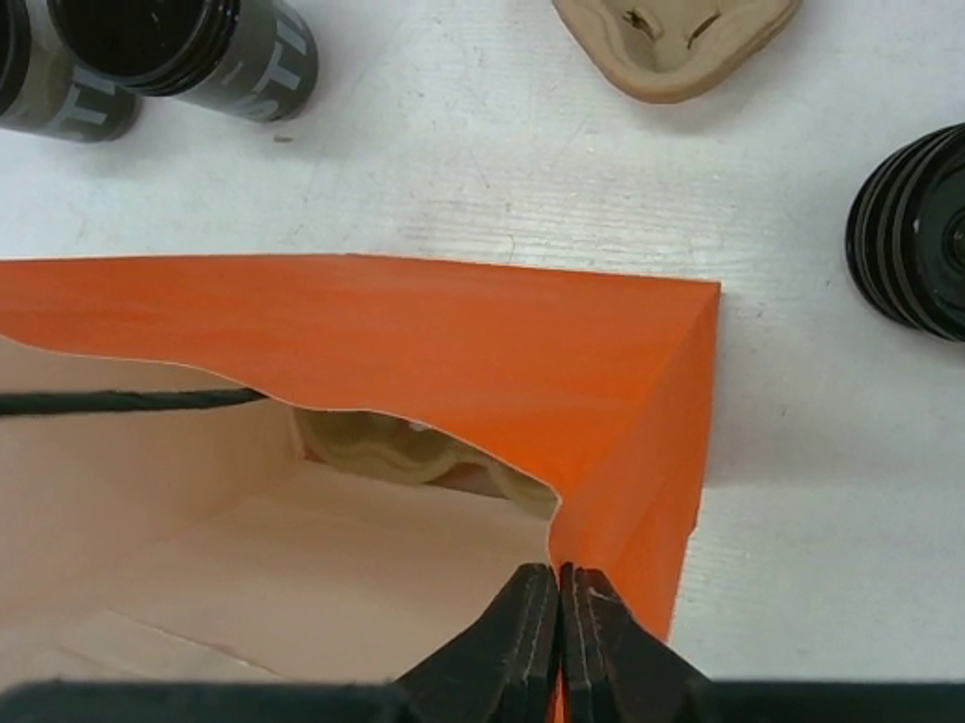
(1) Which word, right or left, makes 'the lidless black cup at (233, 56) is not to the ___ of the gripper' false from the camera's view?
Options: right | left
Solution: left
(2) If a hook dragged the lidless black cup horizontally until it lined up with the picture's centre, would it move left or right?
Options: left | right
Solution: right
